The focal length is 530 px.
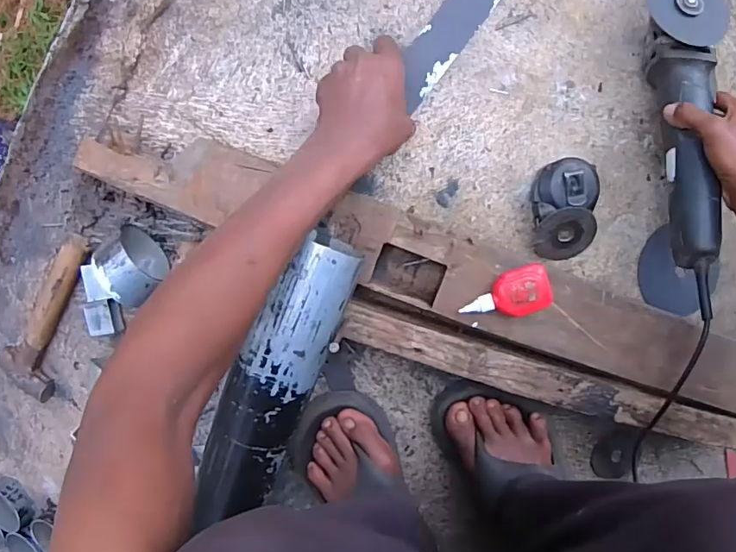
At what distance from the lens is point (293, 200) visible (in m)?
0.339

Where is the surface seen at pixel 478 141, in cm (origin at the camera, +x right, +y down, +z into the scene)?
(10.5, -12.7, 48.6)

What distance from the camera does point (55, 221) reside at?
52.0 centimetres

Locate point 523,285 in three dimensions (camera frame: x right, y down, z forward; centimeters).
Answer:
(12.9, 0.9, 42.9)

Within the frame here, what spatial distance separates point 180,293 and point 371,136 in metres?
0.175

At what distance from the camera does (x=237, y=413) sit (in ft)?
1.376

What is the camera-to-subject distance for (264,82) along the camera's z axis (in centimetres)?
49.0

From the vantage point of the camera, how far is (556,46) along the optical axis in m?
0.463

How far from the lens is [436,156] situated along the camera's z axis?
0.491 m

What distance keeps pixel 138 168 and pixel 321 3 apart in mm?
239

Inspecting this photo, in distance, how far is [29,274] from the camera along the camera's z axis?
0.528 m

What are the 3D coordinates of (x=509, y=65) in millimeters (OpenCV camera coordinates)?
(135, -202, 470)

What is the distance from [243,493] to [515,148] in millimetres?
405

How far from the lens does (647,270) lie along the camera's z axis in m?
0.486

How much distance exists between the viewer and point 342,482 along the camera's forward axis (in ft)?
1.631

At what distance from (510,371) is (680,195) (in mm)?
220
